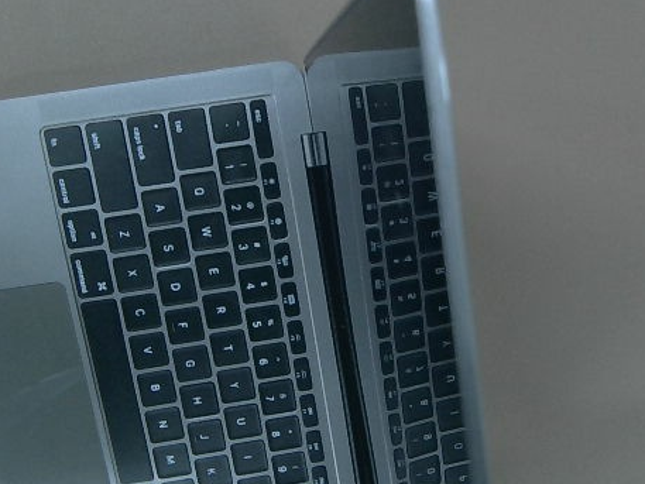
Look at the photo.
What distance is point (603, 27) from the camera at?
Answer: 29.5 cm.
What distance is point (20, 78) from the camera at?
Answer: 30.4 cm.
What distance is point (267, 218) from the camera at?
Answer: 30.3 cm.
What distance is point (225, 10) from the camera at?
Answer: 29.7 cm.
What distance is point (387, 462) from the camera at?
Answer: 34.1 cm.
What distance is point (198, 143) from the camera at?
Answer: 29.6 cm.
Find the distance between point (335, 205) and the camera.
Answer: 30.6 cm.
